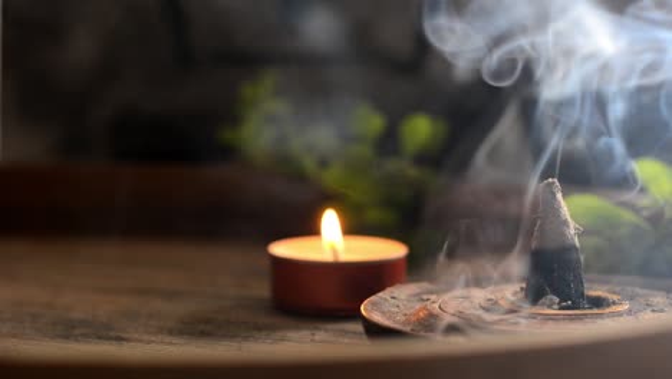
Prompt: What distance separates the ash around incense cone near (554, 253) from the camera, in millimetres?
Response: 320

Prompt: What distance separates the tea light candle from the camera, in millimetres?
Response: 362

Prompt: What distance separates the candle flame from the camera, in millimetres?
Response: 377

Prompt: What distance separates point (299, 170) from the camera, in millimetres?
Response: 498

